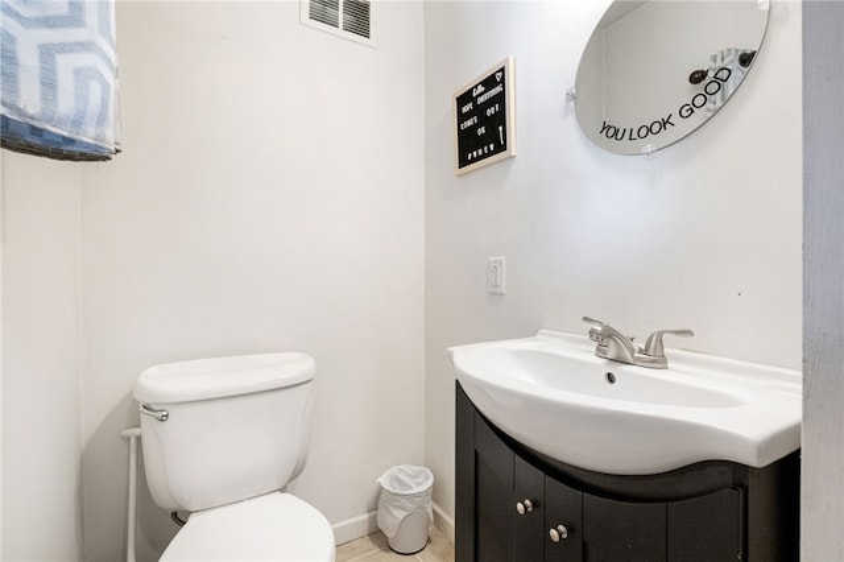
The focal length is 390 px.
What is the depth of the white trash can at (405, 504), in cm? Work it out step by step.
Edge pixels: (406, 464), (403, 555)
Physical span: about 32.8 cm
Apparent span = sqrt((406 - 403)^2 + (555 - 464)^2) = 91 px
Distance = focal length * physical span / apparent span = 390 * 32.8 / 91 = 140.6 cm
